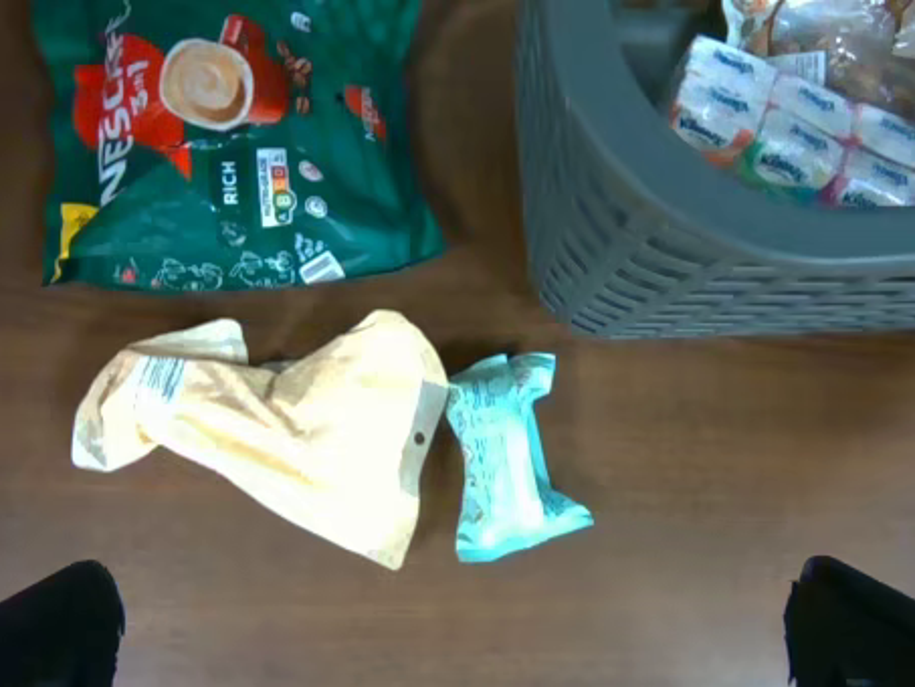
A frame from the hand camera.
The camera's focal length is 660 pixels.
How much do the fingers need to go left or right to get in line with the cream packet seen at x=283, y=427? Tell me briefly.
Answer:
11.3 centimetres left, approximately.
In this picture, the teal packet seen at x=505, y=455 is left of the gripper or right? Tell me briefly.
Answer:
Right.
By how much should the gripper move forward to bring its tips level with the cream packet seen at x=283, y=427? Tell me briefly.
Answer:
25.6 centimetres ahead.
From the tips of the fingers, how far forward along the approach axis is the teal packet seen at x=505, y=455? Tell me briefly.
Answer:
Around 24.5 centimetres to go.
